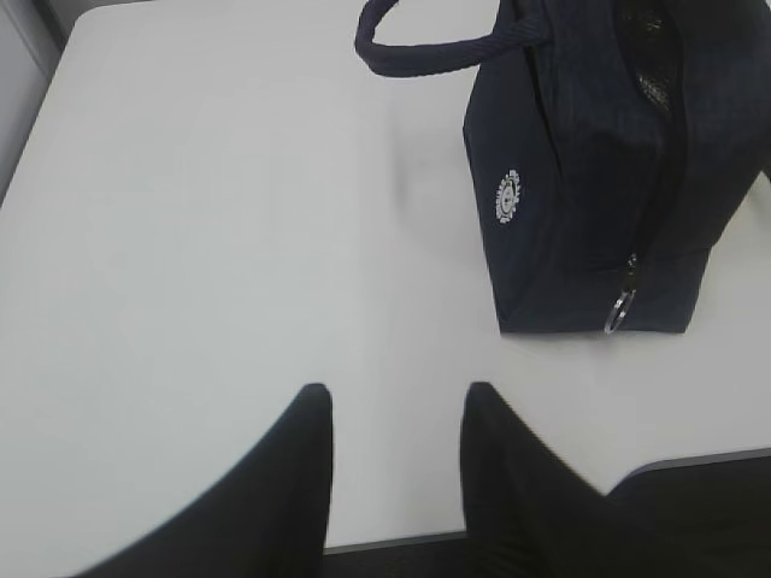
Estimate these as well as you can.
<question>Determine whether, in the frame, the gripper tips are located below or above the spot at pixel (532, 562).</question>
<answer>above</answer>
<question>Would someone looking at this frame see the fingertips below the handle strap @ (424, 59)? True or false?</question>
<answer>true</answer>
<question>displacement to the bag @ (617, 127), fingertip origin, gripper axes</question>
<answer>right 104 mm, then up 35 mm, then forward 181 mm</answer>
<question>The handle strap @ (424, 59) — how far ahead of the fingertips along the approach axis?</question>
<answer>239 mm</answer>
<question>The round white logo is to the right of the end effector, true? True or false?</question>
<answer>true</answer>
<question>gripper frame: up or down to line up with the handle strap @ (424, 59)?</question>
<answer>up</answer>
